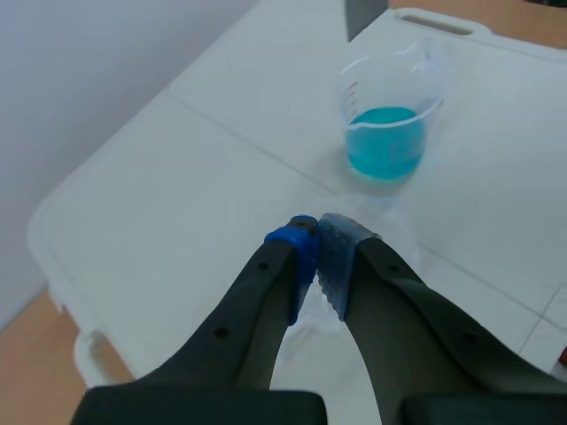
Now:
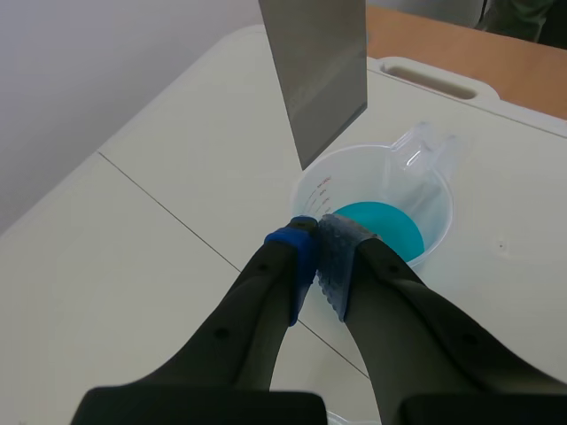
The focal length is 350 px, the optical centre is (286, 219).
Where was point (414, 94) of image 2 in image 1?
[422, 34]
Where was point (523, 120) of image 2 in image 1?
[508, 48]
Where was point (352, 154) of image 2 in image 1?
[375, 62]
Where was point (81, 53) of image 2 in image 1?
[143, 14]
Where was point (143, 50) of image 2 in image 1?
[191, 14]
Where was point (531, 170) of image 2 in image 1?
[512, 83]
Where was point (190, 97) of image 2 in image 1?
[237, 47]
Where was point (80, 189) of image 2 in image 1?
[151, 120]
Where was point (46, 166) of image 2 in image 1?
[112, 112]
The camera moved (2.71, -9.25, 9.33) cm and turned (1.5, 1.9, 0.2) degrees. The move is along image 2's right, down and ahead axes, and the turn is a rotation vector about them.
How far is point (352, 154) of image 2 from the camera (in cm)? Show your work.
Same point in image 1: (375, 62)
Lens distortion: small
Corrected for the turn = (375, 62) rotated by (-1.5, -1.9, -0.2) degrees = (361, 74)
Shift in y = 74 - 154 = -80 px
Pixels from centre = 74 - 219 = -145 px
Depth = (focal length · move down - pixels from centre · move ahead) / shift = (350 · (-9.25) - (-145) · 9.33) / (-80) = (-3237.5 - (-1352.85)) / (-80) = -1884.65 / (-80) = 23.6 cm
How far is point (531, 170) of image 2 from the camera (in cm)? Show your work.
Same point in image 1: (512, 83)
Lens distortion: small
Corrected for the turn = (512, 83) rotated by (-1.5, -1.9, -0.2) degrees = (493, 95)
Shift in y = 95 - 170 = -75 px
Pixels from centre = 95 - 219 = -124 px
Depth = (focal length · move down - pixels from centre · move ahead) / shift = (350 · (-9.25) - (-124) · 9.33) / (-75) = (-3237.5 - (-1156.92)) / (-75) = -2080.58 / (-75) = 27.7 cm
